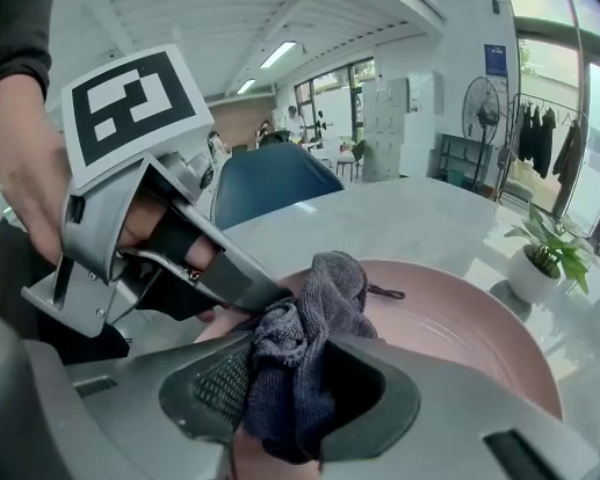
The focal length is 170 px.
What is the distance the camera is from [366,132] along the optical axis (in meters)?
2.935

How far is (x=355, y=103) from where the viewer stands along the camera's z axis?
3.478 metres

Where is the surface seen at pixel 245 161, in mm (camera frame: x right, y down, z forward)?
(-174, -255, 526)

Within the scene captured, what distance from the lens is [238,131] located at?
4661 mm

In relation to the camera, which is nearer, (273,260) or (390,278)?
(390,278)

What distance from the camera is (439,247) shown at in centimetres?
19.6

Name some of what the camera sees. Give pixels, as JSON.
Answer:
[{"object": "pink plate", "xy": [465, 315]}, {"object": "bunched dark cloth", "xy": [294, 361]}]

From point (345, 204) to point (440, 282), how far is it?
0.704ft

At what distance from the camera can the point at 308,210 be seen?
0.307 m

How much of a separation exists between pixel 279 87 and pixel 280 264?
21.562ft

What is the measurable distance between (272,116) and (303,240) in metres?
6.107

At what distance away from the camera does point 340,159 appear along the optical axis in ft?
10.902

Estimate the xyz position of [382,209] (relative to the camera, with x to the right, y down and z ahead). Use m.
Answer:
(0.142, -0.053, 0.285)

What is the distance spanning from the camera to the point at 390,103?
88.83 inches

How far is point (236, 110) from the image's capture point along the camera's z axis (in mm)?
4379

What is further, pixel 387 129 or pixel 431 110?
pixel 387 129

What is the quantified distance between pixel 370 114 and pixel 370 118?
83mm

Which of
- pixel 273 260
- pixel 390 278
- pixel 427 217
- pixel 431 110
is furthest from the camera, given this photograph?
pixel 431 110
